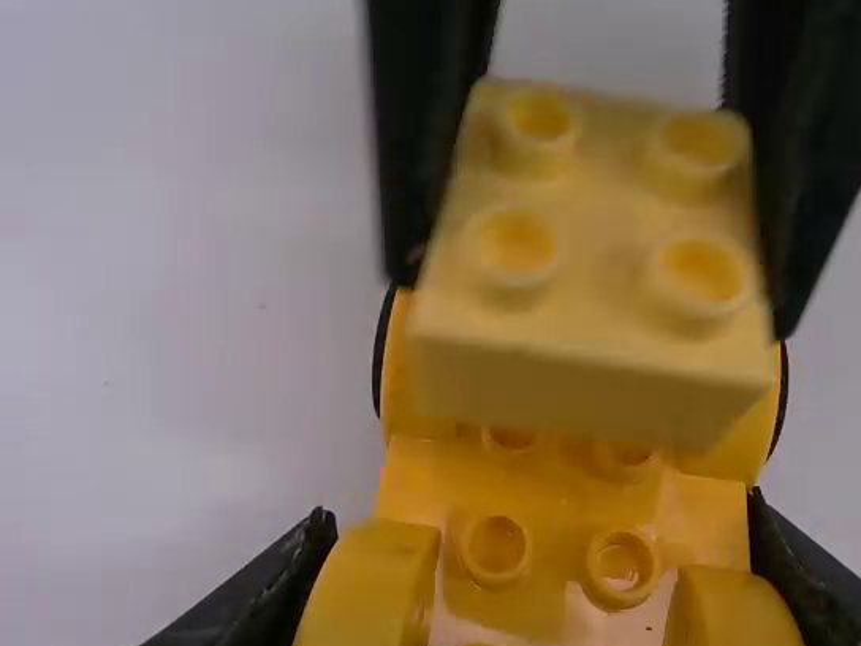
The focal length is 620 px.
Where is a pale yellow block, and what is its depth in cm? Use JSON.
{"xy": [592, 250], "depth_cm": 6.2}
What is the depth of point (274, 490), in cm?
10.7
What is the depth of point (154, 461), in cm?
10.9
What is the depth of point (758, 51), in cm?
7.8
